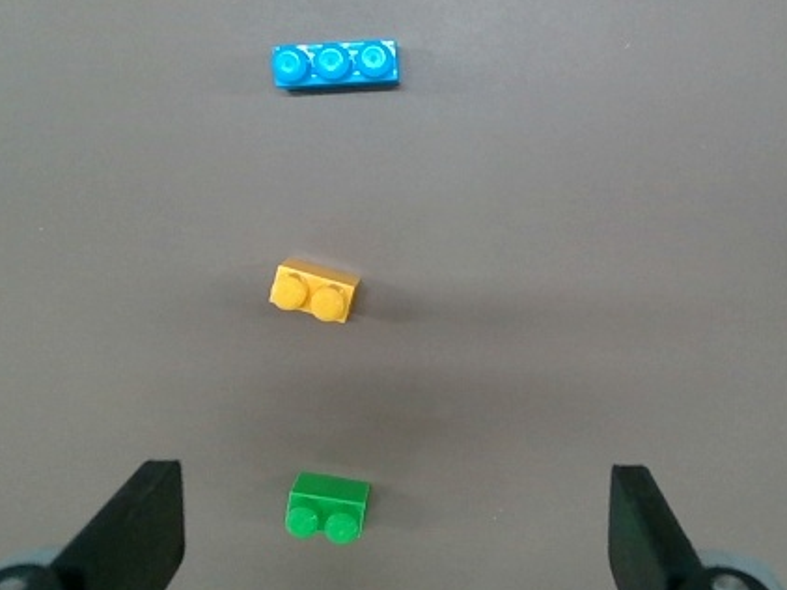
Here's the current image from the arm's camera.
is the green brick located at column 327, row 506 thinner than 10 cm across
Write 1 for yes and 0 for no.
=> 1
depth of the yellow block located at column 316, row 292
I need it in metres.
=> 0.561 m
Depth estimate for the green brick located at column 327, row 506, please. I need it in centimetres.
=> 58.5 cm
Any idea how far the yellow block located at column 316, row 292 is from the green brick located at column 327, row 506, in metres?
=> 0.179 m
